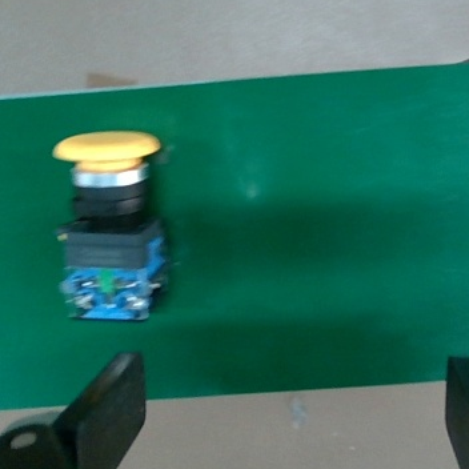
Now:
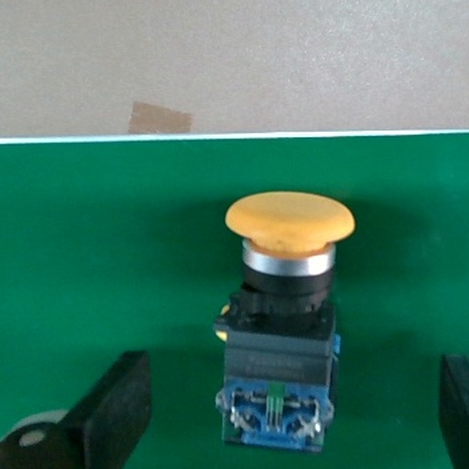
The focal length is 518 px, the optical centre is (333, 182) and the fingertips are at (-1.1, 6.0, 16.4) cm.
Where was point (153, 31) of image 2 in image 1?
[99, 12]
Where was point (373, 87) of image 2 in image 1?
[283, 50]
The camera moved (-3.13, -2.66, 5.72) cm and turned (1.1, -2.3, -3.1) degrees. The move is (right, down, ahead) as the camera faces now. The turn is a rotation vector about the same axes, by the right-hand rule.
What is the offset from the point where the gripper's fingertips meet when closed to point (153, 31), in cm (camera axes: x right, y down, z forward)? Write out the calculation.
In image 1: (99, 12)
Lens distortion: small, but the shift is too small to rely on once the turn is undone
Depth by eye ≈ 24.1 cm
Right of the camera = (x − centre x) × depth / focal length = (153 − 333) × 24.1 / 518 = -8.4 cm
Down from the camera = (y − centre y) × depth / focal length = (31 − 182) × 24.1 / 518 = -7.0 cm
From the fingertips = (right, down, depth) − fingertips = (-8.4, -7.0, 24.1) − (-1.1, 6.0, 16.4) = (-7.3, -13.0, 7.7) cm
If I closed now, would that point be between the fingertips? no
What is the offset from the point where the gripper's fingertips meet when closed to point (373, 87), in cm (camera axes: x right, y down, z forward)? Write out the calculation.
In image 1: (283, 50)
Lens distortion: small
Without the rotation = (283, 50) rotated by (-1.1, 2.3, 3.1) degrees = (311, 59)
Disparity in x = 311 − 373 = -62 px
Pixels from centre = 311 − 333 = -22 px
Depth = (focal length × move right − pixels from centre × move ahead) / disparity = (518 × (-3.13) − (-22) × 5.72) / (-62) = (-1621.34 − (-125.84)) / (-62) = -1495.5 / (-62) = 24.1 cm
Right of the camera = (x − centre x) × depth / focal length = (373 − 333) × 24.1 / 518 = 1.9 cm
Down from the camera = (y − centre y) × depth / focal length = (87 − 182) × 24.1 / 518 = -4.4 cm
From the fingertips = (right, down, depth) − fingertips = (1.9, -4.4, 24.1) − (-1.1, 6.0, 16.4) = (3.0, -10.4, 7.7) cm
If I closed now, would that point be between the fingertips? no
